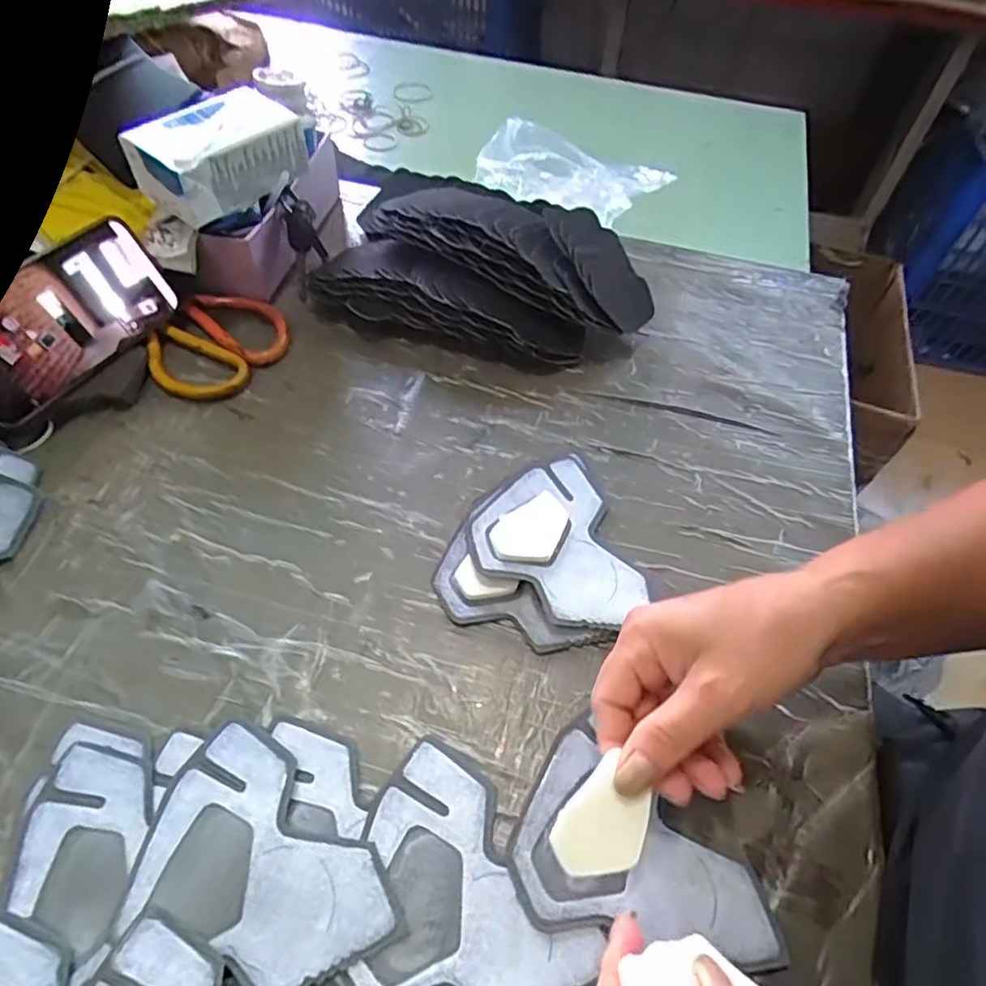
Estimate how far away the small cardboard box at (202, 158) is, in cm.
44.8
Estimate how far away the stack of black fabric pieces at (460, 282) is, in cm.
50.5
